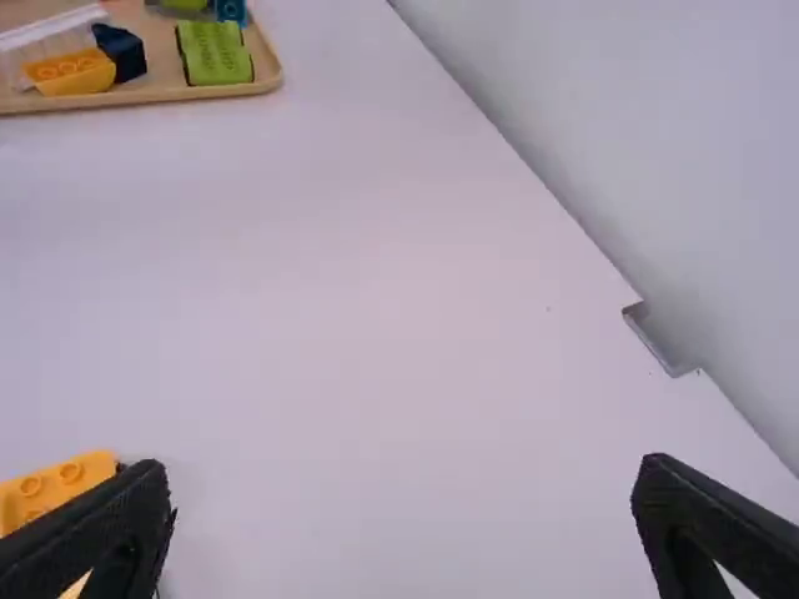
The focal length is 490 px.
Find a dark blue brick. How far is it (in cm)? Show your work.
Pixel: (121, 53)
Edge pixels: (106, 54), (141, 39)
Span in the image = √((141 − 106)² + (54 − 39)²) = 38 px
True span ≈ 3.3 cm
Distance = focal length × true span / span in the image = 490 × 3.3 / 38 = 42.6 cm
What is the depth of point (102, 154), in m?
0.39
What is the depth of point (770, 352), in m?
0.34
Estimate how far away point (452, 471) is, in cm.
28.7
